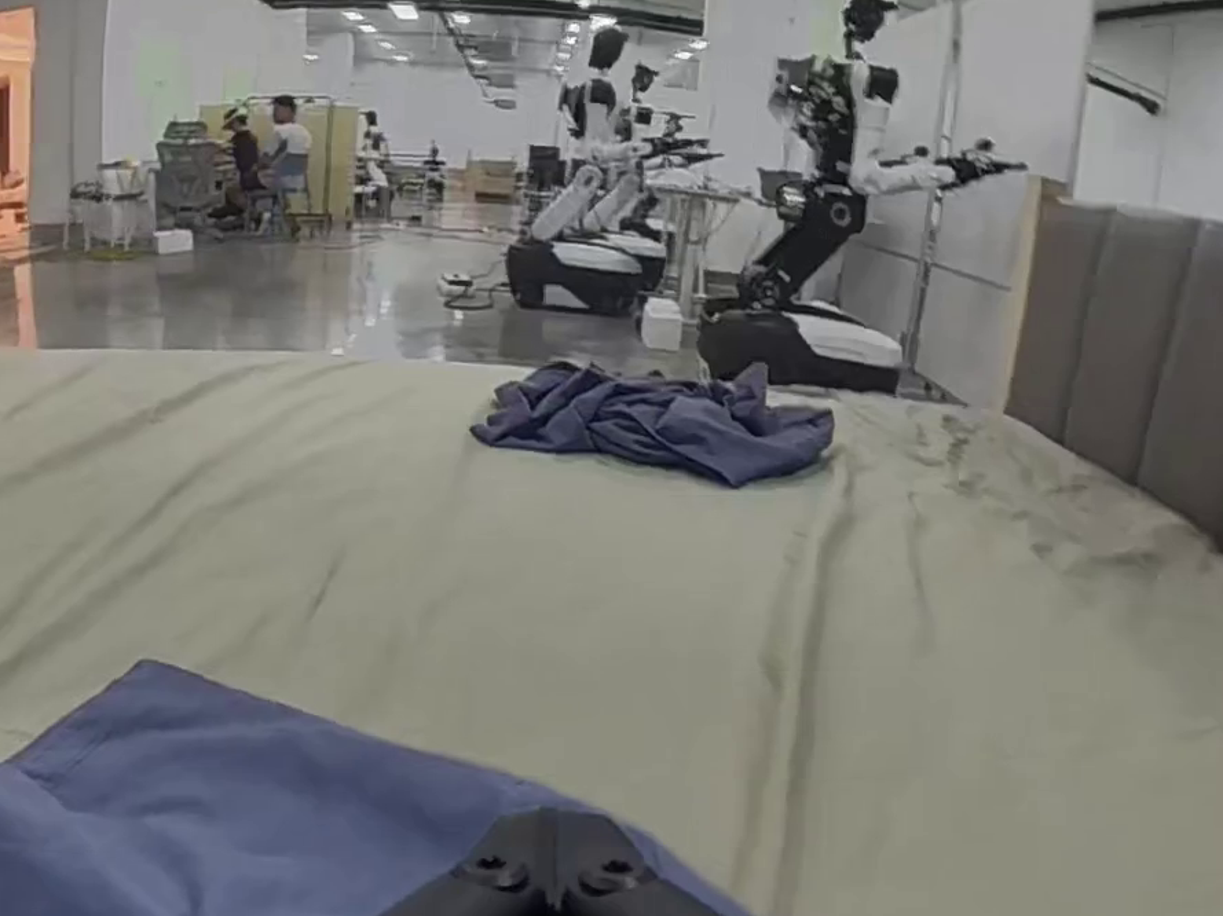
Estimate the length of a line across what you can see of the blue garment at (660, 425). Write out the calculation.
Physical size ≈ 36.0 cm
Edges: (480, 422), (831, 429)
Size in the image = √((831 - 480)² + (429 - 422)²) = 351 px
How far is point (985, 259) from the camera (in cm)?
271.7
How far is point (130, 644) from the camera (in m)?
0.377
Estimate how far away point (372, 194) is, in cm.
668.3
